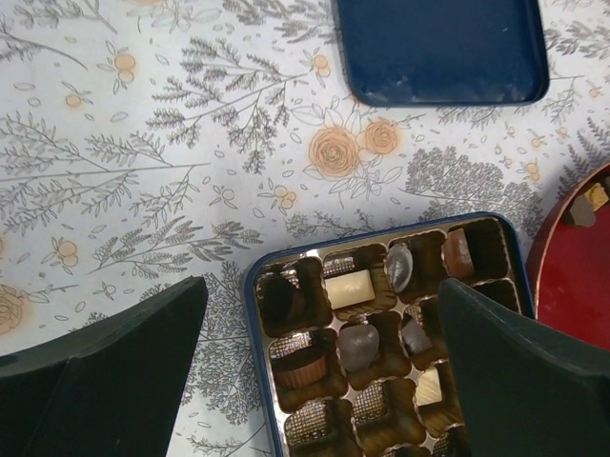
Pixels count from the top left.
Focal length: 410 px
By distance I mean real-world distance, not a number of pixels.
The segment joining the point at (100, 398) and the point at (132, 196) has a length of 213 mm.
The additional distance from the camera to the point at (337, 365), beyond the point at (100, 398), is 168 mm.
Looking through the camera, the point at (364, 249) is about 270 mm away.
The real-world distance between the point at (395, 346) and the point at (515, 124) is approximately 223 mm.
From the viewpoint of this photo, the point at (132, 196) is 275 mm away.
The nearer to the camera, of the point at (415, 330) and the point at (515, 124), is the point at (415, 330).
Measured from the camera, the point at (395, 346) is 268 mm away.
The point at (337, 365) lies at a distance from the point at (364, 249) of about 75 mm.
